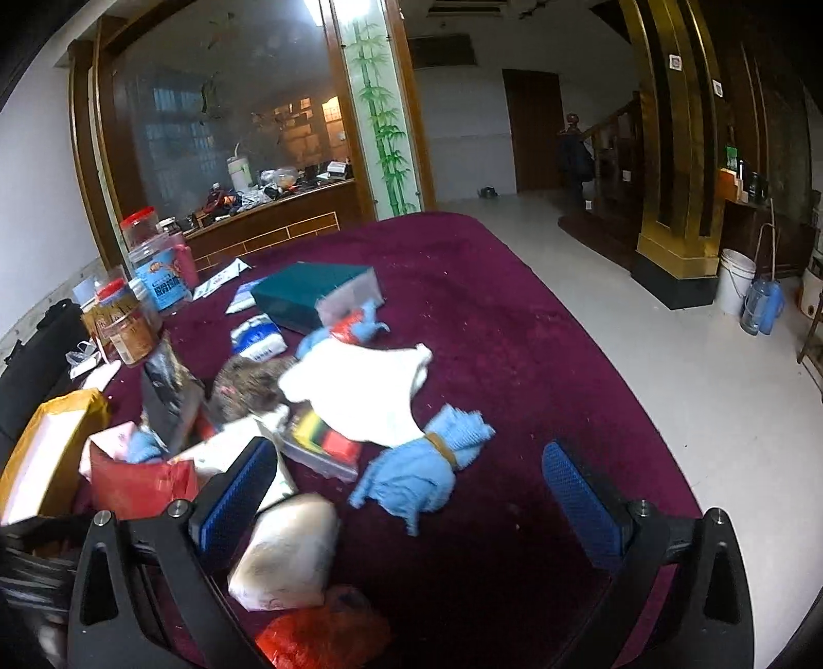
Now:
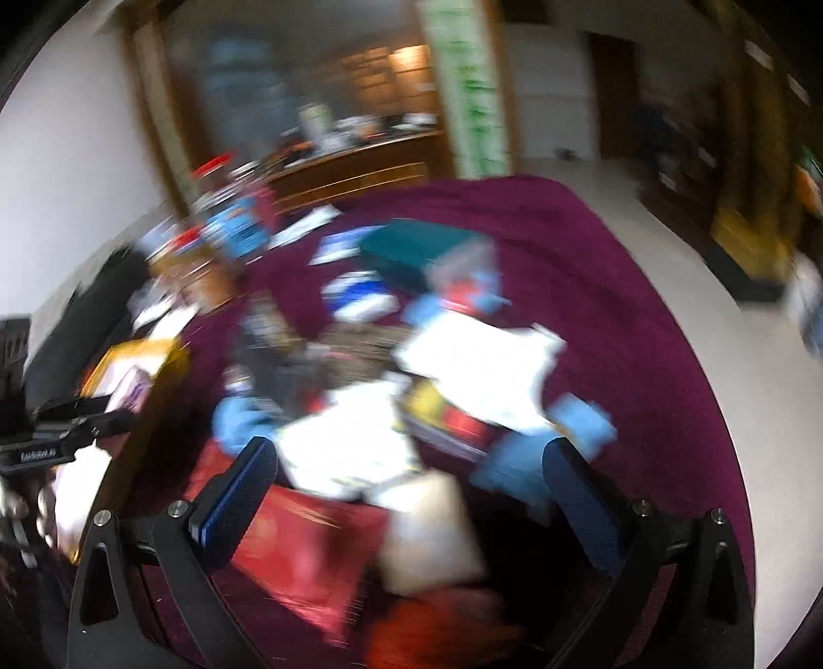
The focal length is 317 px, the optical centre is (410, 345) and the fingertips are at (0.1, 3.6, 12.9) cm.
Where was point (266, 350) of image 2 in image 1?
[162, 388]
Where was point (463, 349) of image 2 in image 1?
[335, 372]
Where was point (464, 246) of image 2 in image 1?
[350, 280]
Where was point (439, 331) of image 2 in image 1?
[316, 359]
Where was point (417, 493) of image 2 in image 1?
[286, 515]
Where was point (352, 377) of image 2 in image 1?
[238, 410]
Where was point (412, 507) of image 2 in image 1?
[279, 528]
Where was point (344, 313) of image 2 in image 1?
[241, 353]
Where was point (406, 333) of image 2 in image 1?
[288, 364]
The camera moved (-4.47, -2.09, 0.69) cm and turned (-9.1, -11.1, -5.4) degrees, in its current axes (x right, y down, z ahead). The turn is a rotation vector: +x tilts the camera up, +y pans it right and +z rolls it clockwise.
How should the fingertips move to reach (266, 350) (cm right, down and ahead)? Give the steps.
In image 1: (162, 388)
Lens distortion: too large to triangulate
Depth by eye ~ 21.4 cm
Right of the camera ~ -10.5 cm
Down from the camera ~ 0.3 cm
Offset = (right, down, depth) - fingertips = (-10.5, 0.3, 21.4) - (0.1, 3.6, 12.9) = (-10.6, -3.3, 8.5) cm
Between the fingers? no
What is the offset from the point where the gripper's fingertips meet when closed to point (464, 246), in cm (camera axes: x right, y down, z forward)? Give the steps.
In image 1: (350, 280)
Lens distortion: too large to triangulate
Depth by eye ~ 29.6 cm
Right of the camera ~ 5.2 cm
Down from the camera ~ -9.7 cm
Offset = (right, down, depth) - fingertips = (5.2, -9.7, 29.6) - (0.1, 3.6, 12.9) = (5.1, -13.3, 16.7) cm
Between the fingers? no
